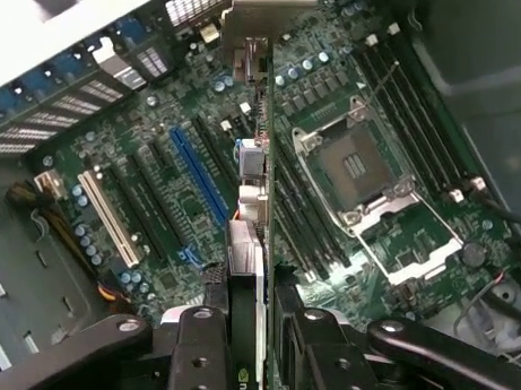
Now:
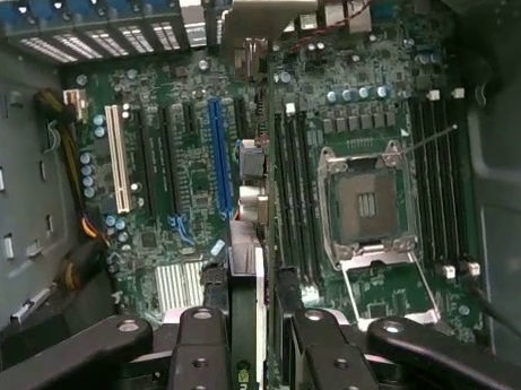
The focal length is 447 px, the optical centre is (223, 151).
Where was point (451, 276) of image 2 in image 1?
[460, 199]
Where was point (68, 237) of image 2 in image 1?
[92, 310]
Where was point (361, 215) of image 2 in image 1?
[353, 177]
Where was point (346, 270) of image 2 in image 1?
[360, 234]
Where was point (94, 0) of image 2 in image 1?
[18, 90]
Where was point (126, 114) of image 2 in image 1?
[99, 175]
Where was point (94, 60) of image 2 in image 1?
[51, 138]
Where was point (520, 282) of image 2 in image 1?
out of view
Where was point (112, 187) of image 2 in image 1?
[114, 246]
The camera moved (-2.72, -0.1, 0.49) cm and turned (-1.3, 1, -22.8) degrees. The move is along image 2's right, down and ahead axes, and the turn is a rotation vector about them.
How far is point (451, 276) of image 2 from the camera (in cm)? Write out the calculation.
Match in image 1: (460, 199)
Lens distortion: small
Without the rotation = (460, 199) rotated by (1.3, -1, 22.8) degrees = (415, 274)
Parallax in x = 415 − 451 = -36 px
Pixels from centre = 415 − 223 = 192 px
Depth = (focal length × move right − pixels from centre × move ahead) / parallax = (447 × (-2.72) − 192 × 0.49) / (-36) = (-1215.84 − 94.08) / (-36) = -1309.92 / (-36) = 36.4 cm
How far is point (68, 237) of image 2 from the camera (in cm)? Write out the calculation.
Match in image 1: (92, 310)
Lens distortion: small
Without the rotation = (92, 310) rotated by (1.3, -1, 22.8) degrees = (35, 235)
Parallax in x = 35 − 68 = -33 px
Pixels from centre = 35 − 223 = -188 px
Depth = (focal length × move right − pixels from centre × move ahead) / parallax = (447 × (-2.72) − (-188) × 0.49) / (-33) = (-1215.84 − (-92.12)) / (-33) = -1123.72 / (-33) = 34.1 cm
